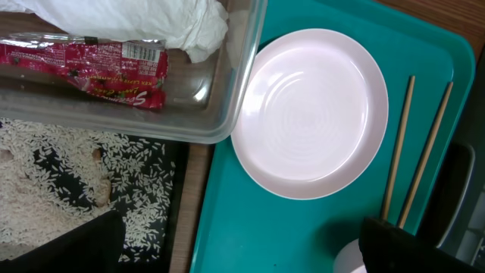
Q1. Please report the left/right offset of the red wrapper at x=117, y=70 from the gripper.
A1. Approximately 11.6 cm left.

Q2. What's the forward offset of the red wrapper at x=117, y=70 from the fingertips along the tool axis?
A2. Approx. 15.8 cm.

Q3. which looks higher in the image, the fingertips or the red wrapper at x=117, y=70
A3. The red wrapper at x=117, y=70 is higher in the image.

